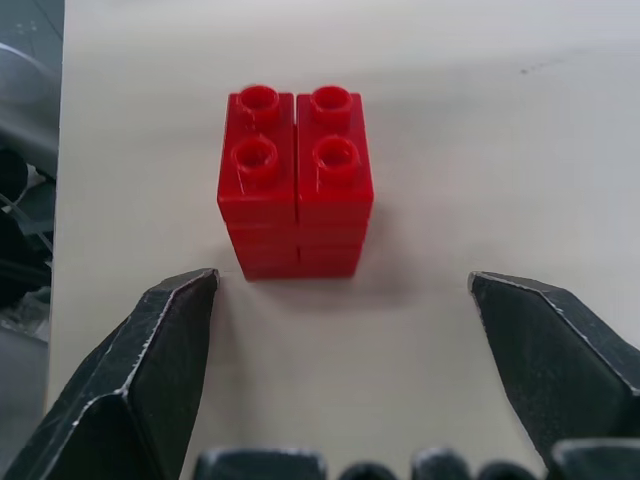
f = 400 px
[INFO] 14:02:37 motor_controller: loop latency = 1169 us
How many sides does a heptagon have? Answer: A heptagon has seven sides.
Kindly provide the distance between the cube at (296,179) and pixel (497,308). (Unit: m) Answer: 0.052
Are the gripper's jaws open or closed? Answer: The jaws are open, with a wide gap between them.
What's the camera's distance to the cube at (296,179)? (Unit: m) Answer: 0.083
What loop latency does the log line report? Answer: 1169 us
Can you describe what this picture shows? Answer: A small stack of red toy building bricks stands on a pale surface between the two dark jaws of a gripper.
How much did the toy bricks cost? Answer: The photo can't tell me that.
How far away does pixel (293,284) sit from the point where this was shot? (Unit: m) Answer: 0.106
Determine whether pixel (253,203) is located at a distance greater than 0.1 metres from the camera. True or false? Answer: False.
